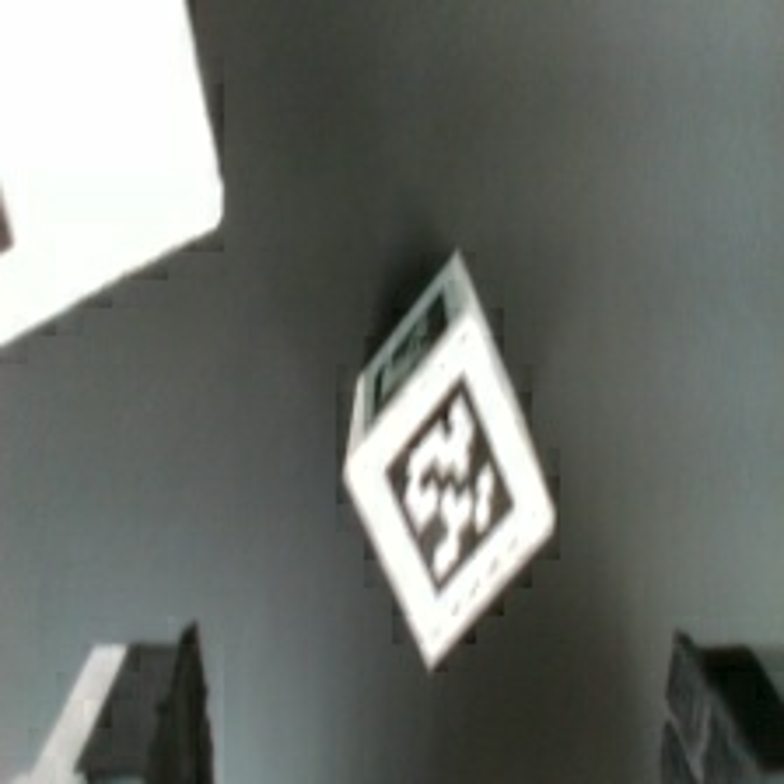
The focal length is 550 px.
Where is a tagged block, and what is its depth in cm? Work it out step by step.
Position in the image: (446, 481)
Endpoints: (350, 496), (527, 428)
Size in pixels = √((527 - 350)² + (496 - 428)²) = 190 px
Physical size ≈ 3.6 cm
Distance = focal length · physical size / size in pixels = 550 · 3.6 / 190 = 10.4 cm
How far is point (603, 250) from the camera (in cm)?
13.3
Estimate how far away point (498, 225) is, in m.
0.132
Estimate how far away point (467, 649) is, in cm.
15.2
